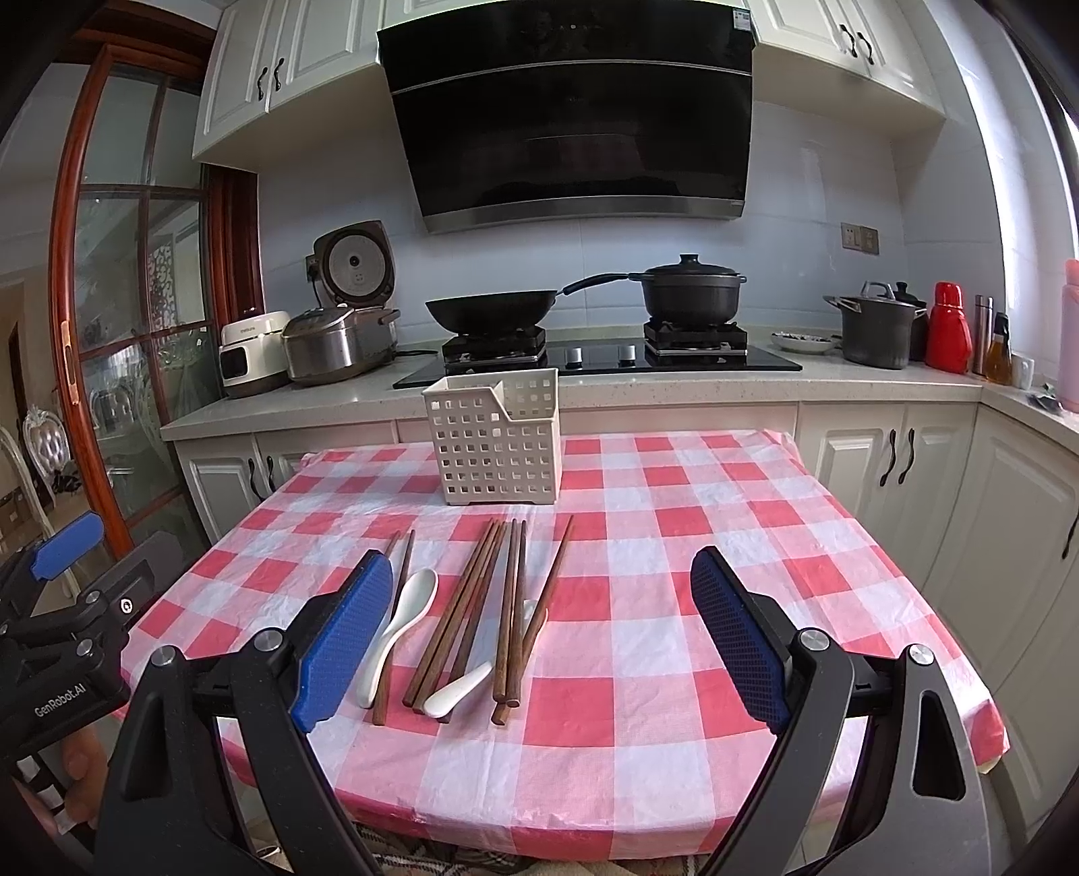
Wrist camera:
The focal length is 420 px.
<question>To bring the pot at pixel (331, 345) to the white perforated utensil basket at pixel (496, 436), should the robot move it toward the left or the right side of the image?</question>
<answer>Right.</answer>
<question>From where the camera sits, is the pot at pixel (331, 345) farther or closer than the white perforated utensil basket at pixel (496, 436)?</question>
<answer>Farther.</answer>
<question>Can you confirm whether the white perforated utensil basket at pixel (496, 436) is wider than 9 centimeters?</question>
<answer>Yes.</answer>
